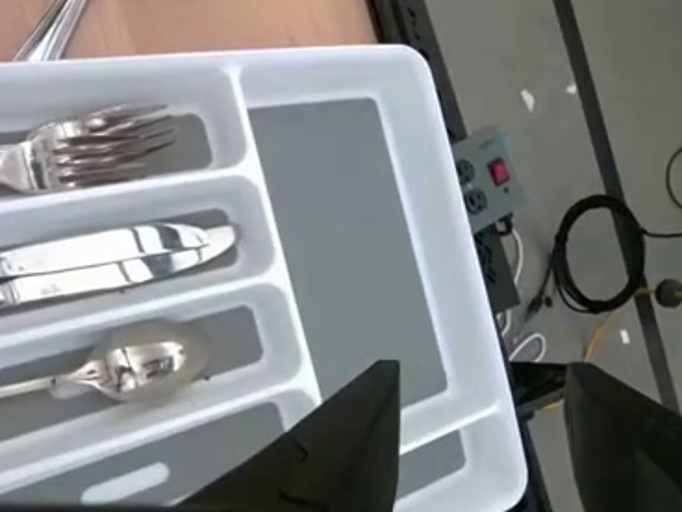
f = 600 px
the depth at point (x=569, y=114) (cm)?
166.0

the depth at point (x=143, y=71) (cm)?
32.3

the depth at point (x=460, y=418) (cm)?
37.5

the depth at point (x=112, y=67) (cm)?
31.4

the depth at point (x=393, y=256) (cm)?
40.7

